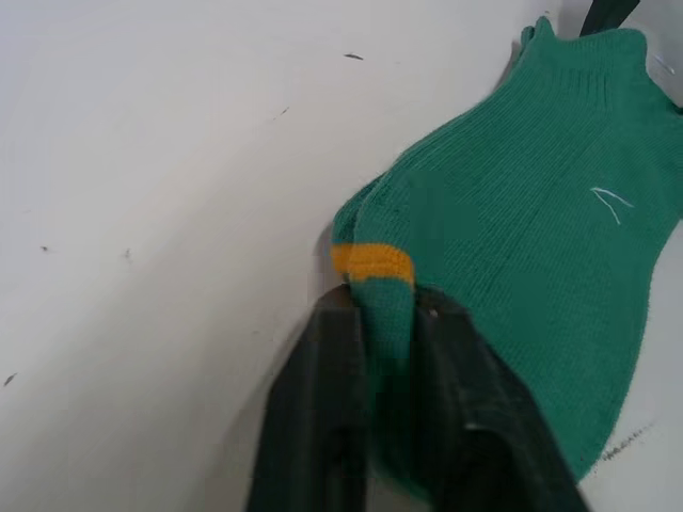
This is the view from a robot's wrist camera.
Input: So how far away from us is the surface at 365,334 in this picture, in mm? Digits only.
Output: 82
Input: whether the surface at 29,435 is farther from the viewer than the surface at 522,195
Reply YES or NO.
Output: NO
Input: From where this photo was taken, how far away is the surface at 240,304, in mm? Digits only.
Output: 95
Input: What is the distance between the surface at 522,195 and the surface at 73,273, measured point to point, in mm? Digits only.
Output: 120
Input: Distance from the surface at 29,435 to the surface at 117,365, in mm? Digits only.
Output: 18
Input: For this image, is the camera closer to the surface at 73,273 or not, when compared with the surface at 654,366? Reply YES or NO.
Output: YES
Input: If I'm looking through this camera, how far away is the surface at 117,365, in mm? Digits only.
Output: 86
